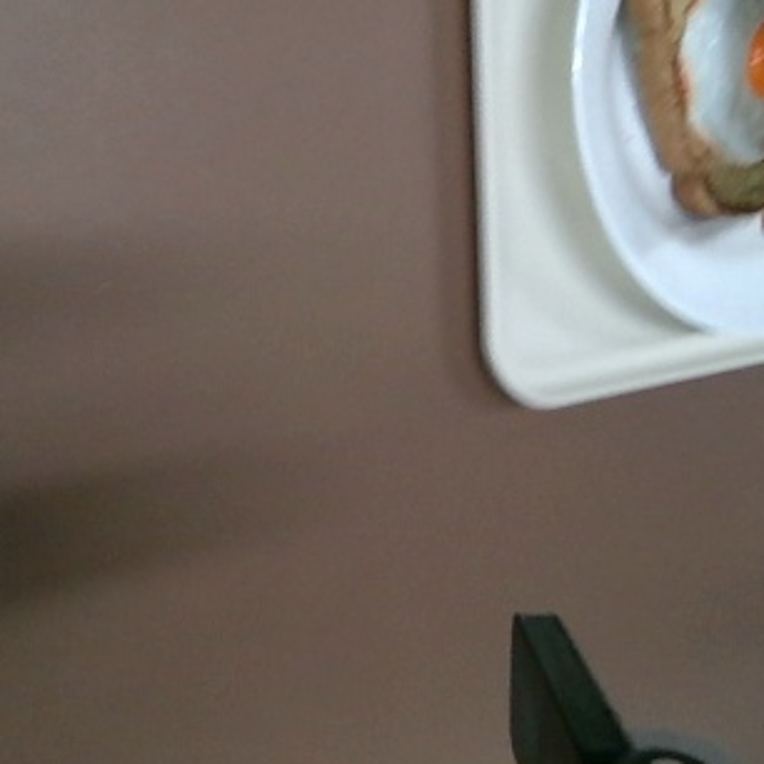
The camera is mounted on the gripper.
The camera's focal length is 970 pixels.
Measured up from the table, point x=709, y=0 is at 4 centimetres.
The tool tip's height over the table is 17 centimetres.
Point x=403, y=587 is 0 centimetres above the table.
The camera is 32 centimetres above the table.
